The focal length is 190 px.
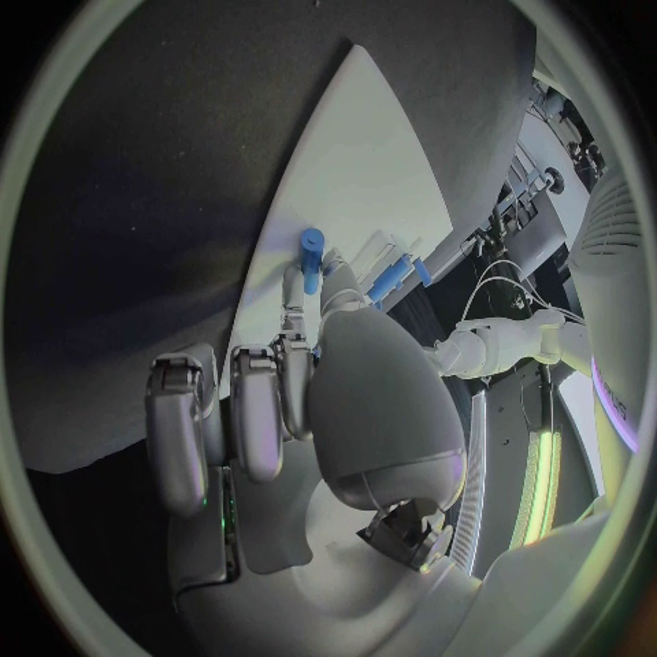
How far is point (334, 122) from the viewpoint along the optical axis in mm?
60

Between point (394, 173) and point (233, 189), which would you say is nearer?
point (233, 189)

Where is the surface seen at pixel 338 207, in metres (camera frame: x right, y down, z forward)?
(0.010, -0.060, 0.105)

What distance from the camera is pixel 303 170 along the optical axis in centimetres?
7.2

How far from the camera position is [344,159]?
0.257ft

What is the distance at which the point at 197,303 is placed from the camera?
10.2 centimetres

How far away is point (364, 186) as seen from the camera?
0.102 meters

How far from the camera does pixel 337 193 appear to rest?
0.313 ft

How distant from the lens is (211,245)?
0.079 meters

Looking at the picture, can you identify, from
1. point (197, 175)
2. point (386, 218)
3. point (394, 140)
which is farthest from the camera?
point (386, 218)

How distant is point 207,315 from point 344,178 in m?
0.115

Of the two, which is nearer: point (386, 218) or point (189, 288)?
point (189, 288)

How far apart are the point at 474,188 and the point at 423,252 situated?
0.127 metres

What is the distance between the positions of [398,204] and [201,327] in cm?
17.9

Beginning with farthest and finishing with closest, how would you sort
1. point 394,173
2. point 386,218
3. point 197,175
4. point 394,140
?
point 386,218
point 394,173
point 394,140
point 197,175

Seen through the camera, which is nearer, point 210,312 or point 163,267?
point 163,267

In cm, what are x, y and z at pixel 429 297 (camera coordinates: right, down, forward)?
(160.5, -36.9, 252.2)

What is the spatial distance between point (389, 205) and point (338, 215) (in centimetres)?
5.2

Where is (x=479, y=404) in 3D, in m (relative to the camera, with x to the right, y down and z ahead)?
(2.531, 0.992, 2.254)

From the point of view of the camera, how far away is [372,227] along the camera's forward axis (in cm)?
14.7

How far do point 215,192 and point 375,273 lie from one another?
16.8 cm

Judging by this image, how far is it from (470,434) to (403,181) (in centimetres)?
307.8

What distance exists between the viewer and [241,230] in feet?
0.277
